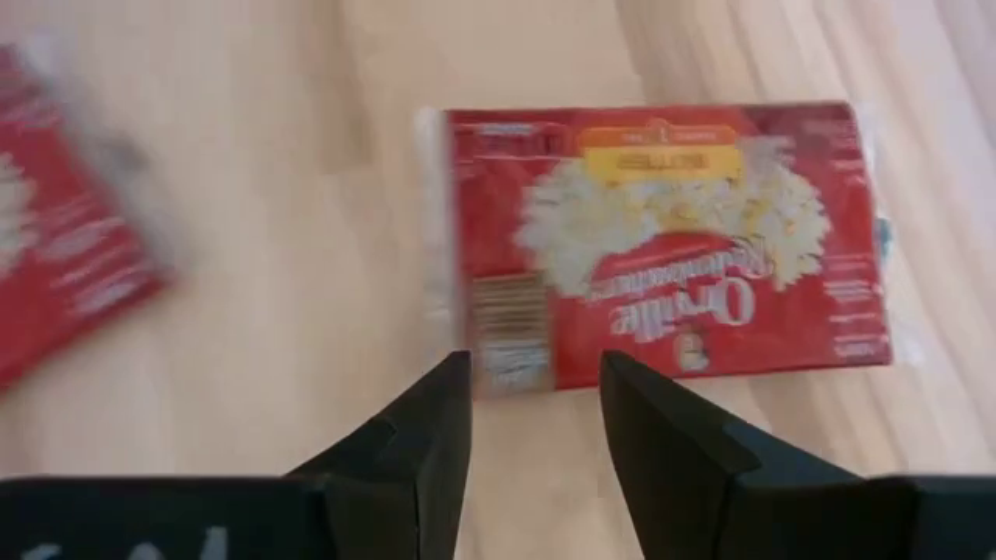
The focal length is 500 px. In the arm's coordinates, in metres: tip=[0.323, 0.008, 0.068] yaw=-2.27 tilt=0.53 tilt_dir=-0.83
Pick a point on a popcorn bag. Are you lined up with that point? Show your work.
Popcorn bag: pixel (81, 269)
Spot straight below the gripper: (510, 367)
Error right in the picture ≈ -0.146 m
Error up in the picture ≈ 0.032 m
Picture right, in the arm's axes = (cos(yaw), sin(yaw)) = (cos(-2.27), sin(-2.27)) = (-0.644, -0.765)
Picture up, in the arm's axes = (-sin(yaw), cos(yaw)) = (0.765, -0.644)
Move = error right × picture right + error up × picture up = -0.146 × (-0.644, -0.765) + 0.032 × (0.765, -0.644) = (0.119, 0.091) m
Target = tip + move = (0.323, 0.008) + (0.119, 0.091) = (0.442, 0.099) m
Length of the move = √(0.119² + 0.091²) = 0.150 m
Lined up (within 0.02 m)? 0.150 ≥ 0.02, so no
